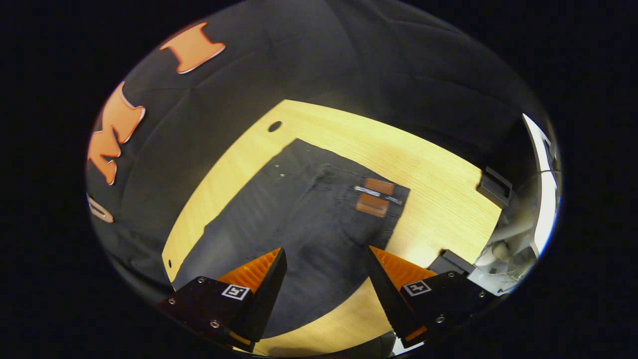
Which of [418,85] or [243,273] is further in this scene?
[418,85]

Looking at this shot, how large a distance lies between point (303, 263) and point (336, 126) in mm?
356

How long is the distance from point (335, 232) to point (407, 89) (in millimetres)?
695

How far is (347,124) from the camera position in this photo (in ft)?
1.23

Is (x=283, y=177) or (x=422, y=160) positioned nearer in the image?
(x=422, y=160)

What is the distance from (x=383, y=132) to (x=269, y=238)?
0.35m

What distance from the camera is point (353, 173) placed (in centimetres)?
29.1

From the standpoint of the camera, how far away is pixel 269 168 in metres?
0.39

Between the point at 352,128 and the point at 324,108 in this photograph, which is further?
the point at 324,108

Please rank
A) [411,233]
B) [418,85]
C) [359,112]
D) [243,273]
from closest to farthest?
[243,273] → [411,233] → [418,85] → [359,112]

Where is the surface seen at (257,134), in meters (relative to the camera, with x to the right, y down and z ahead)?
(-0.224, -0.198, 0.519)

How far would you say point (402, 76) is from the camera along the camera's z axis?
0.45 metres

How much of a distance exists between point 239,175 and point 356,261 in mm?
403

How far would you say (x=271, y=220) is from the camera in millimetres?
301

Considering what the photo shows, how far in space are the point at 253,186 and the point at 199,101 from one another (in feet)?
1.26

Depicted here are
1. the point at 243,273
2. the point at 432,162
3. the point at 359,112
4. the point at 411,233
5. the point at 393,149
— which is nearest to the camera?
the point at 243,273

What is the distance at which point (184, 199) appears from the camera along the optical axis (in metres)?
0.54

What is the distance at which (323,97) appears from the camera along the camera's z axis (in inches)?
26.54

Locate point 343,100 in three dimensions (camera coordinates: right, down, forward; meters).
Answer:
(0.116, -0.466, 0.694)

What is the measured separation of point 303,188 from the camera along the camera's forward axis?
31.3cm

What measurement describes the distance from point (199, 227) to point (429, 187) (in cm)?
64.3

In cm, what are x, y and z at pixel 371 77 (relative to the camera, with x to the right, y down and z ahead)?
(23.2, -54.0, 54.2)

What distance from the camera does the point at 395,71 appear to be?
1.456 ft
